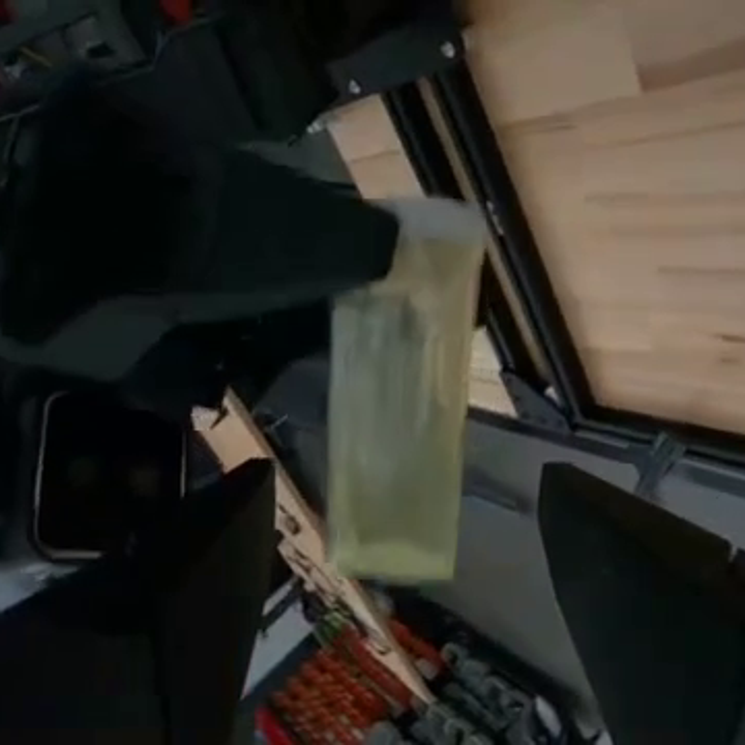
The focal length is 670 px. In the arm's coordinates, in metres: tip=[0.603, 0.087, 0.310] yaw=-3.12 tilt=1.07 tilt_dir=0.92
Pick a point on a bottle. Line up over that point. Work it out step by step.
Bottle: at (400, 392)
Spot straight below the gripper: right of the image
Error right in the image ≈ -0.017 m
Error up in the image ≈ -0.007 m
Image right, in the arm's axes = (cos(yaw), sin(yaw)) = (cos(-3.12), sin(-3.12)) = (-1.000, -0.022)
Image up, in the arm's axes = (-sin(yaw), cos(yaw)) = (0.022, -1.000)
Move = error right · image right + error up · image up = -0.017 · (-1.000, -0.022) + (-0.007) · (0.022, -1.000) = (0.017, 0.007) m
Goal = tip + move = (0.603, 0.087) + (0.017, 0.007) = (0.620, 0.094) m
Distance to move = √(0.017² + 0.007²) = 0.018 m
Lined up before moving (within 0.02 m)? 0.018 < 0.02, so yes
